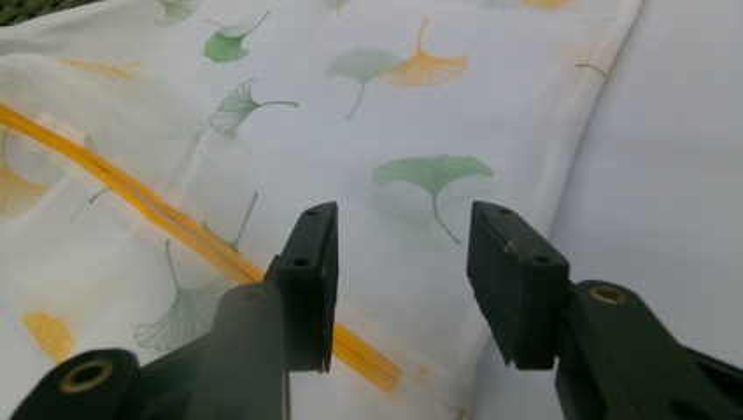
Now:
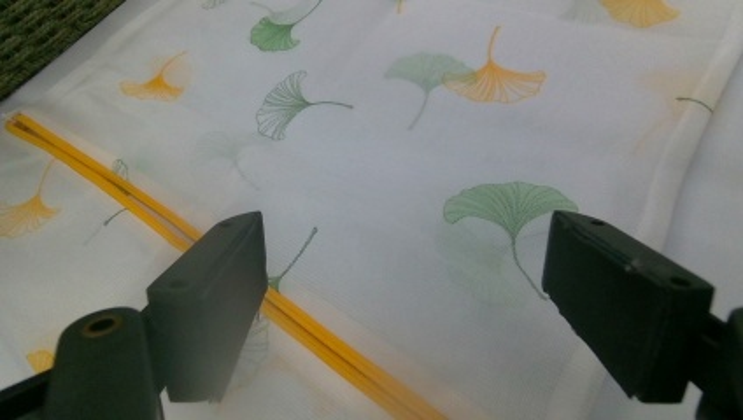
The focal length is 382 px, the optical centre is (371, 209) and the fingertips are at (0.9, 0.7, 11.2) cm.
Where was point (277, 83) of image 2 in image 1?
[230, 91]
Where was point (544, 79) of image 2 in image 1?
[466, 62]
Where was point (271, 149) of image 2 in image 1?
[226, 147]
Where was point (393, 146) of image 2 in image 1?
[333, 133]
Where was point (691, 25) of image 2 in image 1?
[591, 2]
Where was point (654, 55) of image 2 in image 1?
[559, 31]
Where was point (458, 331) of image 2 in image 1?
[384, 277]
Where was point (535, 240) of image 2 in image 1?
[453, 198]
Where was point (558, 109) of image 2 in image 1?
[477, 87]
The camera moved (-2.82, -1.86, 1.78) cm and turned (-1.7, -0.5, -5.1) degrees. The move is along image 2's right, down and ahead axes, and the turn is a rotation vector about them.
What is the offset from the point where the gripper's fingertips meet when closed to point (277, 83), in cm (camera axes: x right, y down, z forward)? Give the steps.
Same point in image 1: (230, 91)
Lens distortion: small
Corrected for the turn = (230, 91) rotated by (1.7, 0.5, 5.1) degrees = (244, 67)
Shift in x = 244 − 277 = -33 px
Pixels from centre = 244 − 371 = -127 px
Depth = (focal length × move right − pixels from centre × move ahead) / shift = (382 × (-2.82) − (-127) × 1.78) / (-33) = (-1077.24 − (-226.06)) / (-33) = -851.18 / (-33) = 25.8 cm
Right of the camera = (x − centre x) × depth / focal length = (277 − 371) × 25.8 / 382 = -6.3 cm
Down from the camera = (y − centre y) × depth / focal length = (83 − 209) × 25.8 / 382 = -8.5 cm
Offset = (right, down, depth) − fingertips = (-6.3, -8.5, 25.8) − (0.9, 0.7, 11.2) = (-7.2, -9.2, 14.6) cm
Would the fingertips close on that exact spot? no
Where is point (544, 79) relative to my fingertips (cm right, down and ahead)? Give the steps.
Same point in image 1: (466, 62)
Lens distortion: small
Corrected for the turn = (466, 62) rotated by (1.7, 0.5, 5.1) degrees = (484, 58)
Shift in x = 484 − 544 = -60 px
Pixels from centre = 484 − 371 = 113 px
Depth = (focal length × move right − pixels from centre × move ahead) / shift = (382 × (-2.82) − 113 × 1.78) / (-60) = (-1077.24 − 201.14) / (-60) = -1278.38 / (-60) = 21.3 cm
Right of the camera = (x − centre x) × depth / focal length = (544 − 371) × 21.3 / 382 = 9.6 cm
Down from the camera = (y − centre y) × depth / focal length = (79 − 209) × 21.3 / 382 = -7.2 cm
Offset = (right, down, depth) − fingertips = (9.6, -7.2, 21.3) − (0.9, 0.7, 11.2) = (8.7, -7.9, 10.1) cm
Would the fingertips close on that exact spot? no
